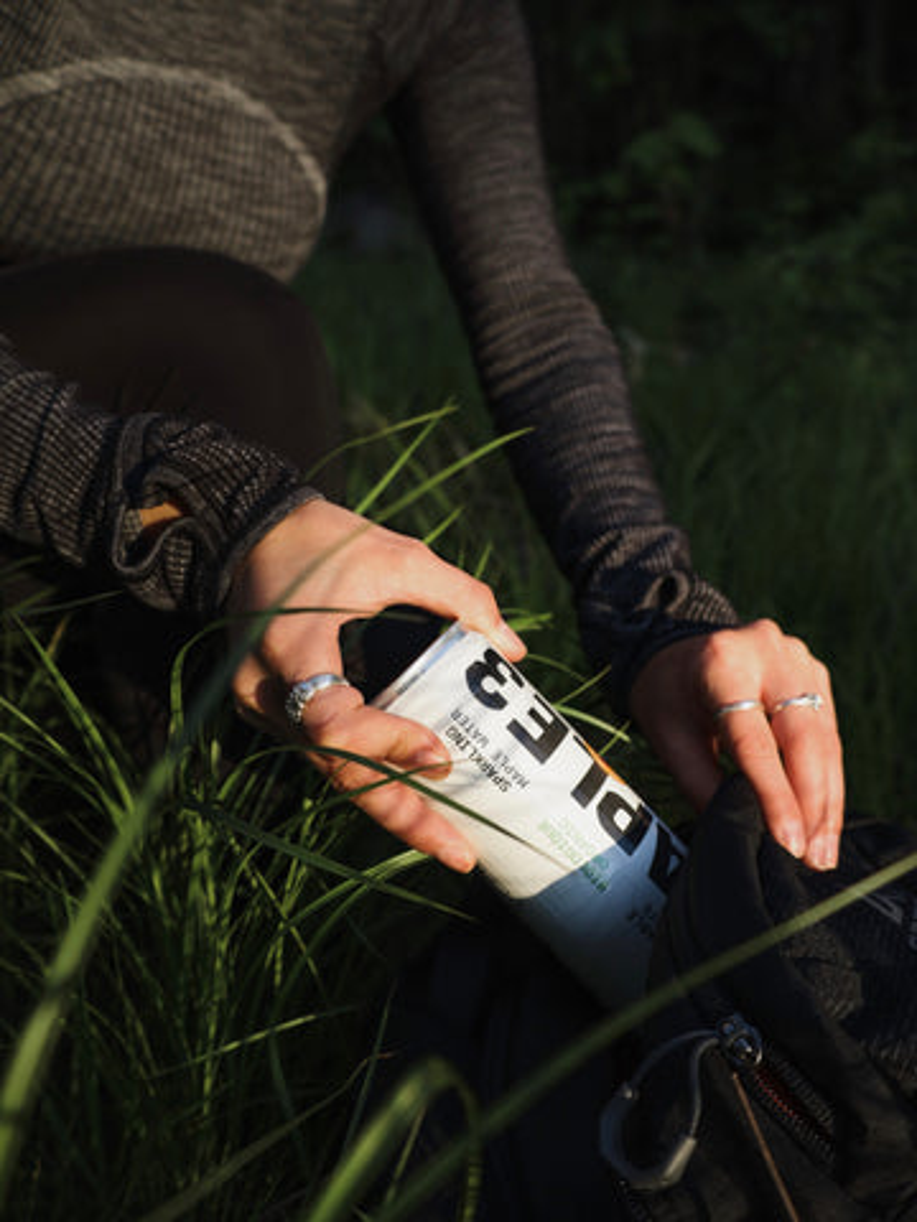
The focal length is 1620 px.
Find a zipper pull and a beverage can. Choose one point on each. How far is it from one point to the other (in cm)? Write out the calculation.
Zipper pull: pixel (683, 1141), depth ≈ 47.5 cm
Beverage can: pixel (543, 813), depth ≈ 54.1 cm
Gap in the image plane ≈ 9.6 cm
Depth gap = 54.1 − 47.5 = 6.6 cm
Total distance = √(gap in the image plane² + depth gap²) = √(9.6² + 6.6²) = 11.6 cm
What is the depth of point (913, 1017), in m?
0.493
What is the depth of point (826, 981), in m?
0.503
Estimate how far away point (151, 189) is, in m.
0.784
